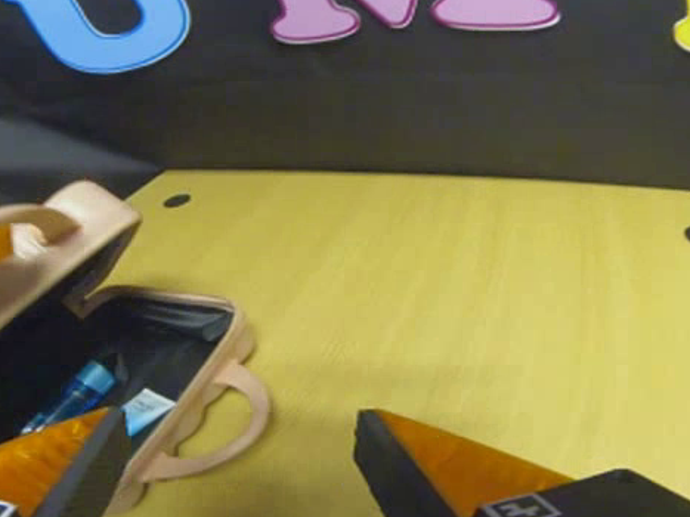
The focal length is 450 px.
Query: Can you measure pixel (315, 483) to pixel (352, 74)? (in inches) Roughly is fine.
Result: Estimated: 23 inches.
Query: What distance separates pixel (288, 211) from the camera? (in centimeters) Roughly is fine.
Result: About 70 centimeters.
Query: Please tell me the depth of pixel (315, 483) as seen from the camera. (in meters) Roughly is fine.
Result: About 0.34 meters.
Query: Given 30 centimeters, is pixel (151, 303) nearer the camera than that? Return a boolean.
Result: false
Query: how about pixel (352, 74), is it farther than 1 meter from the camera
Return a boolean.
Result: false
